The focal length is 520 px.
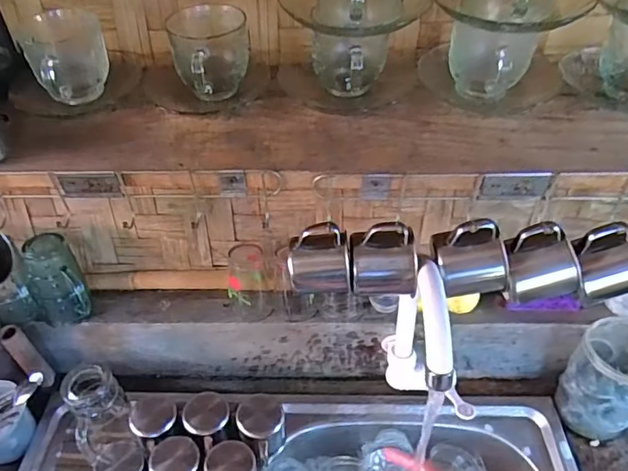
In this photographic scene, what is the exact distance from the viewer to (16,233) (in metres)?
0.734

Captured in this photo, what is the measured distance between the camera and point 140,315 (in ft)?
2.494

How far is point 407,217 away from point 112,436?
0.515 metres

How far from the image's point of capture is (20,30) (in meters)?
0.580

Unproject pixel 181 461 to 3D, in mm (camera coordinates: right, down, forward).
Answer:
(-170, 290, 642)

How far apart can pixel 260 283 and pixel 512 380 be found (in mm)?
414

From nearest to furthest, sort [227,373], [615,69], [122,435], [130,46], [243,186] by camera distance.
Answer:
[243,186], [615,69], [130,46], [122,435], [227,373]

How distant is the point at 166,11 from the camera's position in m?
0.575

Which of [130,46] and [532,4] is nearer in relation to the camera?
[532,4]

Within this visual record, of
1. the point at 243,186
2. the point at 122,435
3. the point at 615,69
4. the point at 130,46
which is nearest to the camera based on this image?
the point at 243,186

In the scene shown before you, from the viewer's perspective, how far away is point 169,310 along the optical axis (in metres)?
0.770

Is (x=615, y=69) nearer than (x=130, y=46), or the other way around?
(x=615, y=69)

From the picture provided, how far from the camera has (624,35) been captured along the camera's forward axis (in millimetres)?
538

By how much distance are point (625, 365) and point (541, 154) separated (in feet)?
1.351

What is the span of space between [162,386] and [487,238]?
0.573 m

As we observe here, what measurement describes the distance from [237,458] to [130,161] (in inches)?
15.57

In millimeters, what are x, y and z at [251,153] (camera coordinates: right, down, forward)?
(-59, -76, 483)

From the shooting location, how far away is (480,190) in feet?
1.576

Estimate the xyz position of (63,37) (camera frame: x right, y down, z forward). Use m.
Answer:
(-0.259, -0.204, 0.528)

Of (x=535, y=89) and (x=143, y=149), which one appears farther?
(x=535, y=89)

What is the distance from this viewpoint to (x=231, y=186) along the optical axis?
47.8 centimetres

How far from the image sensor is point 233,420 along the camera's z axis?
69.6cm

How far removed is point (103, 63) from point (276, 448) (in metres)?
0.536
